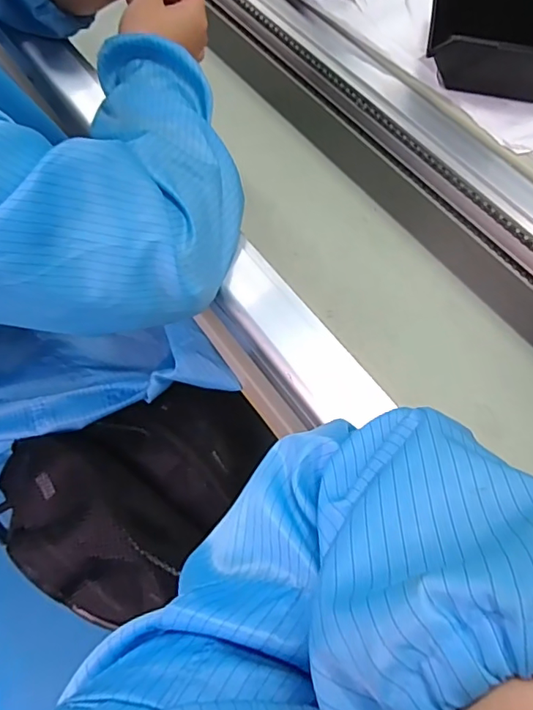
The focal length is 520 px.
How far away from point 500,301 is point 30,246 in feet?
1.431

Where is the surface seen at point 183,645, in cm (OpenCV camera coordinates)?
(-3.0, 10.5, 20.3)

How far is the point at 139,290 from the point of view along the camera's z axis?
0.324 metres

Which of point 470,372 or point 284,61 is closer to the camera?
point 470,372

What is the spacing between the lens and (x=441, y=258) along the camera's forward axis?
54.4 cm

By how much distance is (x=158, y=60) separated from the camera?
0.413 m

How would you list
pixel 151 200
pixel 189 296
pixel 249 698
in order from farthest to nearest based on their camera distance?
pixel 189 296 > pixel 151 200 > pixel 249 698

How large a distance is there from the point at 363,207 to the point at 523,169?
6.90 inches

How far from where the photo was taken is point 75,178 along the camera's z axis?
28.4cm

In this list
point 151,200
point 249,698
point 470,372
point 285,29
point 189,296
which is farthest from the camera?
point 285,29

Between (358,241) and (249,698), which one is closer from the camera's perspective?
(249,698)

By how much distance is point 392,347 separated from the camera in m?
0.493

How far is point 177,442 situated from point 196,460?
0.037 metres

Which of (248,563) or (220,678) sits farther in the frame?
(248,563)

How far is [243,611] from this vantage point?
0.679ft

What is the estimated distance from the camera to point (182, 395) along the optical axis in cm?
58.9

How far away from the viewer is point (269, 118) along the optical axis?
61.1 centimetres

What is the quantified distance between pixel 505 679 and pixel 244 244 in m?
0.349

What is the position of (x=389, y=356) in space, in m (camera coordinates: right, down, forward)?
(0.118, 0.000, 0.489)

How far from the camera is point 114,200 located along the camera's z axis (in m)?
0.298

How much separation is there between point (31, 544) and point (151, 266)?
332 mm

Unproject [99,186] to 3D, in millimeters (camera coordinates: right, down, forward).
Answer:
(-94, -97, 293)

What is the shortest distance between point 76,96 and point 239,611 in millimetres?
474
